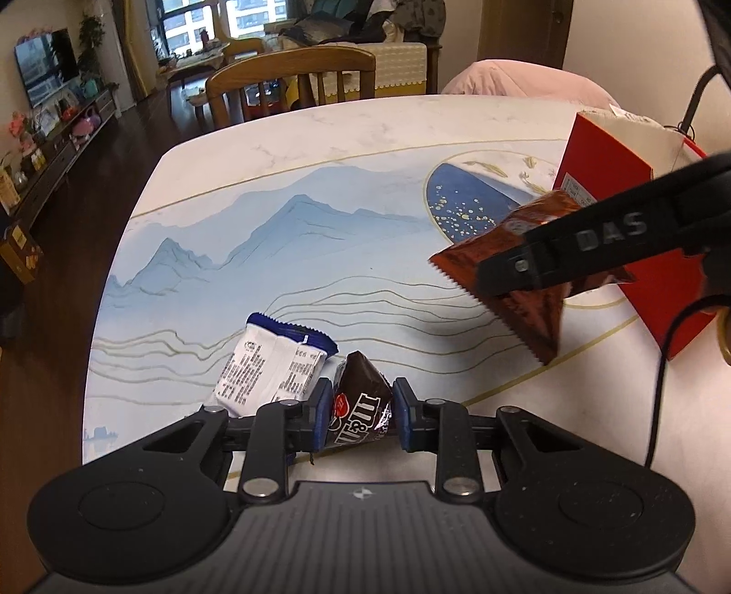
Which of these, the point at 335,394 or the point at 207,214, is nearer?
the point at 335,394

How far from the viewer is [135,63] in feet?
8.893

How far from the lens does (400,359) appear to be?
211mm

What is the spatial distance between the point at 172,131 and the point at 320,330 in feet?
9.730

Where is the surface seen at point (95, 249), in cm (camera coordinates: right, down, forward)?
(-141.2, -29.1, 140.0)

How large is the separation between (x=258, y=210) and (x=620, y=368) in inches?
13.29

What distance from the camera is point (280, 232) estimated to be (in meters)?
0.284

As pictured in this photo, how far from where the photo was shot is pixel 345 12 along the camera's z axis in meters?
2.176

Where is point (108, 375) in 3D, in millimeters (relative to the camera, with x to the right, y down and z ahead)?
(-188, 53, 200)

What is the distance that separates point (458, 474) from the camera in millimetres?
63

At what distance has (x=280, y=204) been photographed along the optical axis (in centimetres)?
30.9

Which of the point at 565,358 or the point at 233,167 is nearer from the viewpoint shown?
the point at 565,358

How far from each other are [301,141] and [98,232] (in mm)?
1804

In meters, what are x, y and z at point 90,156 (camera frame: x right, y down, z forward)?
(-2.500, -1.361, 2.194)

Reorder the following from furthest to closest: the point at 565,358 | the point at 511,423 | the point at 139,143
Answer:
the point at 139,143
the point at 565,358
the point at 511,423

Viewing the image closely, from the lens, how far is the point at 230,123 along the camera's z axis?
0.757 m

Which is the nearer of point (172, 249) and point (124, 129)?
point (172, 249)

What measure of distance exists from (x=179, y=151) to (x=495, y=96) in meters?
0.550

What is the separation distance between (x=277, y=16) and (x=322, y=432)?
4935mm

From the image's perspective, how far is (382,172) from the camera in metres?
0.340

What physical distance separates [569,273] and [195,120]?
10.412 feet

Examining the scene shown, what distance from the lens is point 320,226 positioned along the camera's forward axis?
0.945 ft

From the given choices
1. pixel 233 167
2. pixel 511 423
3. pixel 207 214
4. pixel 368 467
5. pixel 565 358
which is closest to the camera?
pixel 511 423
